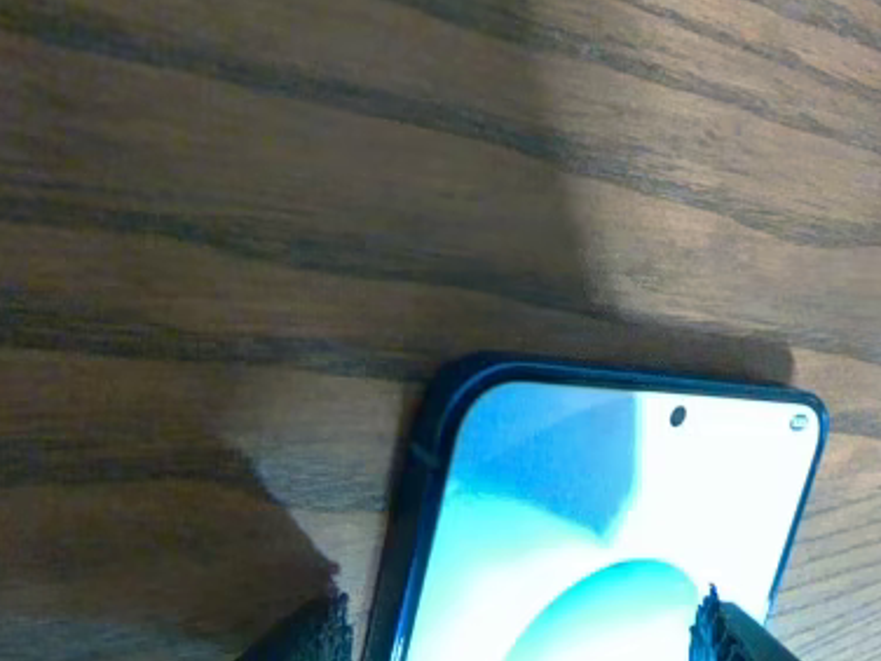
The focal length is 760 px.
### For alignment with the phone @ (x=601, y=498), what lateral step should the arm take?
1.2 cm to the right.

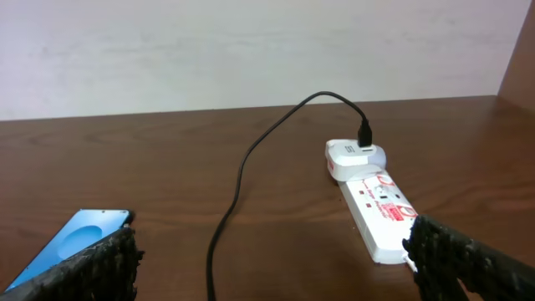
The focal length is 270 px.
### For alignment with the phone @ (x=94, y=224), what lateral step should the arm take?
20.3 cm to the left.

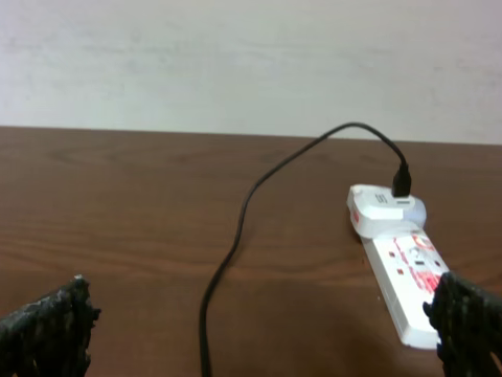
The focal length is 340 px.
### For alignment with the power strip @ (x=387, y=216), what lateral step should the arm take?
12.5 cm to the right.

